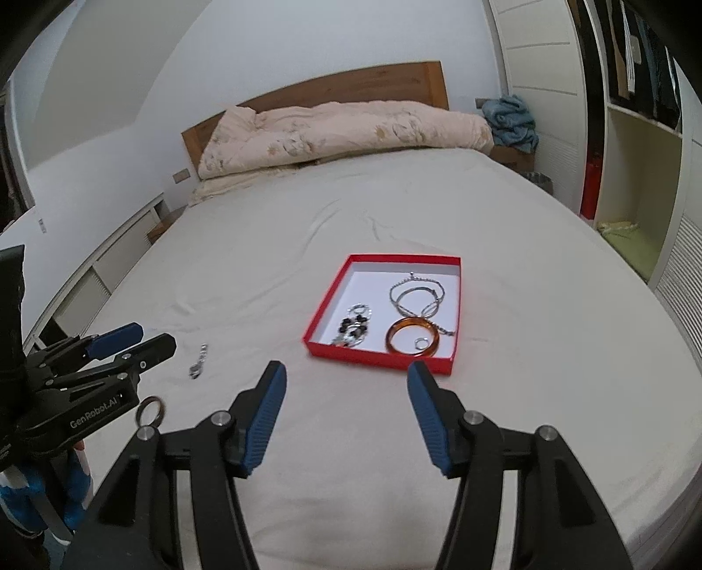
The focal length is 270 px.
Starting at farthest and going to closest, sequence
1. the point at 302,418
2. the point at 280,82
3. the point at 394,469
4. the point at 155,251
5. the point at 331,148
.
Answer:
1. the point at 280,82
2. the point at 331,148
3. the point at 155,251
4. the point at 302,418
5. the point at 394,469

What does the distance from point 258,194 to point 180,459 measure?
124.2 centimetres

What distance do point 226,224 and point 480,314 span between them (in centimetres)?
91.0

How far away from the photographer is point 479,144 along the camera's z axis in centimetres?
106.2

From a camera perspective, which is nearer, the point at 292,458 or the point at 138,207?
the point at 292,458

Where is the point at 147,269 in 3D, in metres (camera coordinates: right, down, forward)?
(-0.806, -0.102, 0.864)

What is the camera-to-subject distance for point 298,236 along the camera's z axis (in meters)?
0.689

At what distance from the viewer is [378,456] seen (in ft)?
0.841

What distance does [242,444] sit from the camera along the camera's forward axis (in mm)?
69

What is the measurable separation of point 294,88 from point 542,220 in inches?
62.47

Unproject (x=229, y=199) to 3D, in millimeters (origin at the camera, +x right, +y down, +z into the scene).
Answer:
(-611, -495, 1236)

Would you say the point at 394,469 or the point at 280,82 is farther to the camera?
the point at 280,82

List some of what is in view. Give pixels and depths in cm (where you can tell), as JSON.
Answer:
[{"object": "dark ring-shaped band", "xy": [150, 410]}, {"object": "bed", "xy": [263, 271], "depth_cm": 59.6}]

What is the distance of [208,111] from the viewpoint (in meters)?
1.367

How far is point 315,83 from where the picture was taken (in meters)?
1.289

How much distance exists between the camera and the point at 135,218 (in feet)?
4.850

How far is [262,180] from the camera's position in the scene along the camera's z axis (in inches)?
51.57

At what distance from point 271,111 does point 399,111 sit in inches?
31.17
